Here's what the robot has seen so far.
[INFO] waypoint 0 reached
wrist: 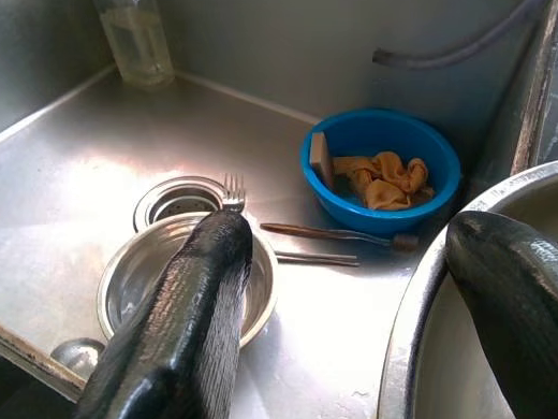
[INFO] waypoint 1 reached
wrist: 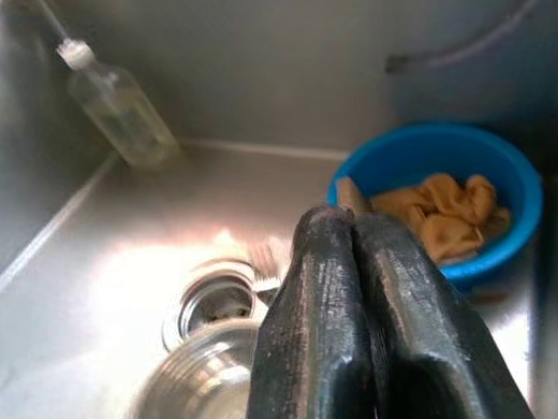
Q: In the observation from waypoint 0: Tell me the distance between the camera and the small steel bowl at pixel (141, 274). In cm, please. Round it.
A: 39cm
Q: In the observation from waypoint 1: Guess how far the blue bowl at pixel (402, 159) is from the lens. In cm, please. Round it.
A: 40cm
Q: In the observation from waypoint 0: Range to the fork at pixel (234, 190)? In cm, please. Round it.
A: 50cm
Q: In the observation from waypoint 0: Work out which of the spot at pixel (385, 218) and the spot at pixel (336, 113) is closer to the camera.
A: The spot at pixel (385, 218)
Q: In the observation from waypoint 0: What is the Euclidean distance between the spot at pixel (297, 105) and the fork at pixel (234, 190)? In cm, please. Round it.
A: 16cm
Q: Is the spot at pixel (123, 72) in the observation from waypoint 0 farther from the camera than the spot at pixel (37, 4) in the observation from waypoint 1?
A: Yep
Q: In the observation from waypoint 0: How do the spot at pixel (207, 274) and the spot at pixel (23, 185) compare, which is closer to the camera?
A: The spot at pixel (207, 274)
